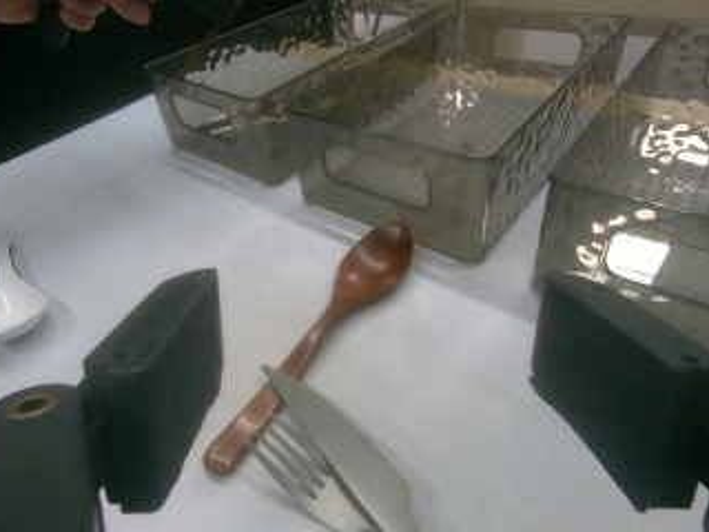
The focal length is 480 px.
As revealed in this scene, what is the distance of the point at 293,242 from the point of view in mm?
341

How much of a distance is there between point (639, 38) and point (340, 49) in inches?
12.94

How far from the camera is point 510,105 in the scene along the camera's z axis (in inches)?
18.18

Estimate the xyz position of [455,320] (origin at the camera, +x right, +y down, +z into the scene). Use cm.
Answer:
(5.7, 3.1, 27.8)

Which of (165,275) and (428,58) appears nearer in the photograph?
(165,275)

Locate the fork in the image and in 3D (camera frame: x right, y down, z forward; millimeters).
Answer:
[291,466], at (-29, 91, 218)

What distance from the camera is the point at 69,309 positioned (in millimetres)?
312

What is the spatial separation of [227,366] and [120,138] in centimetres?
34.5

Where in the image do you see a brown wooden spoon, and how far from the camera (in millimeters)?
(353, 287), 285 millimeters

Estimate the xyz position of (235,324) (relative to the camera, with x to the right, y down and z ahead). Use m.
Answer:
(-0.072, 0.036, 0.289)

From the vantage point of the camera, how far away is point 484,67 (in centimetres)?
48.7

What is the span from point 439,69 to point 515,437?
380 millimetres

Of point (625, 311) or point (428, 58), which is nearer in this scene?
point (625, 311)

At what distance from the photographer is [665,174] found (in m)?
0.364

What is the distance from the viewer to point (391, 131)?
44.4cm

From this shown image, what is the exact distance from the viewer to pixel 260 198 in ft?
1.274

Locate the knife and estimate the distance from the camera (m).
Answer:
[342, 451], 0.214 m

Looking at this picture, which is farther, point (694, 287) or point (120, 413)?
point (694, 287)

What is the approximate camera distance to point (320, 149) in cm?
32.6

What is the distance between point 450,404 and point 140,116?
473 mm
